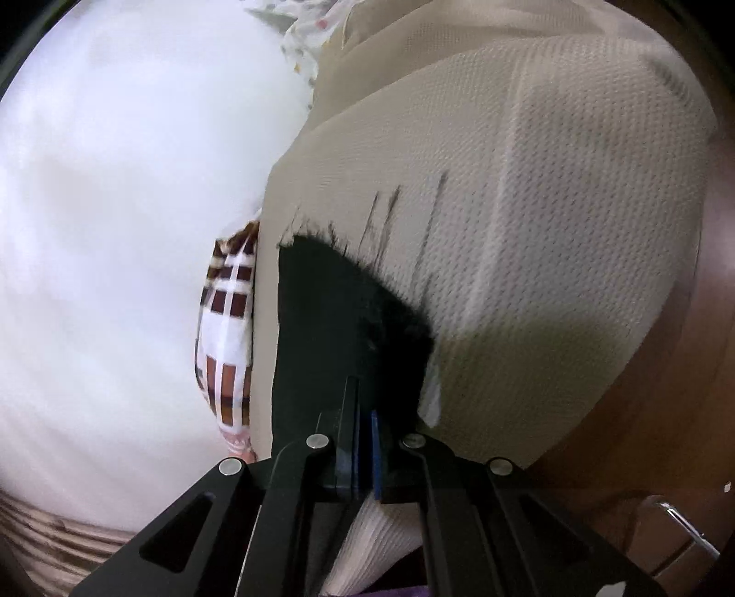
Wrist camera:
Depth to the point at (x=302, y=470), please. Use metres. 0.07
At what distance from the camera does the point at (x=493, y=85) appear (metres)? 0.07
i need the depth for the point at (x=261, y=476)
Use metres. 0.07
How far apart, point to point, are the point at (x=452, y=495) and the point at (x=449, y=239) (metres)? 0.08
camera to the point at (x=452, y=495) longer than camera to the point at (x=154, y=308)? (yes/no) no
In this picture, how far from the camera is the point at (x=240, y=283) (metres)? 0.55
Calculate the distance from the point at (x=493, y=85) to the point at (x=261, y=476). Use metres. 0.15
